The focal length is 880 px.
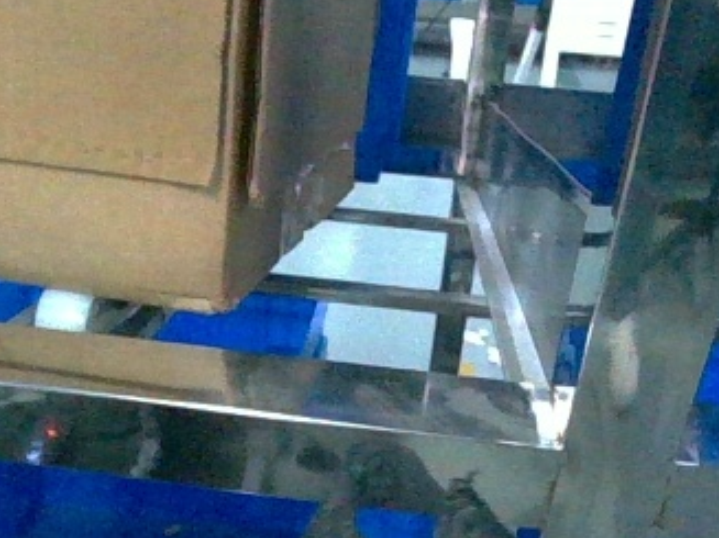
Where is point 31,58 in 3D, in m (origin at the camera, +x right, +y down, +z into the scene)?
(-0.123, -0.079, 0.328)

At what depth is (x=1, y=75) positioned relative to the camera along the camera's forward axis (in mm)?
331

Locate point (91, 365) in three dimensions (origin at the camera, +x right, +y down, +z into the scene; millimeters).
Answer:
(-102, 37, 331)

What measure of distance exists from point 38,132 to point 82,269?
5.7cm

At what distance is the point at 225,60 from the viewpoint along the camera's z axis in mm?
322

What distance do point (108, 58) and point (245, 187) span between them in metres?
0.07

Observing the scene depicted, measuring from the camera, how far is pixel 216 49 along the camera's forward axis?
319 mm

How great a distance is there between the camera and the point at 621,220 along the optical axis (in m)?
0.28

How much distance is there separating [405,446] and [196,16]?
171mm

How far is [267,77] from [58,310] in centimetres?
12.9

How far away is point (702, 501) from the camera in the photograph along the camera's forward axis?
0.31 m

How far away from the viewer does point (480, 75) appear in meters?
0.93

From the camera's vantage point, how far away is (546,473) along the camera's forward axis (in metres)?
0.31

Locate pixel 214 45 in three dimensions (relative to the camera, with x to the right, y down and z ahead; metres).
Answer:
(-0.053, -0.081, 0.319)

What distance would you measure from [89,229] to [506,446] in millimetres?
182

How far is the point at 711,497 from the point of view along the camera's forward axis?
12.17 inches

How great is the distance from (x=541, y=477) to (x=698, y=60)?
5.79 inches

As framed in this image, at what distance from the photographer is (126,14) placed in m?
0.32
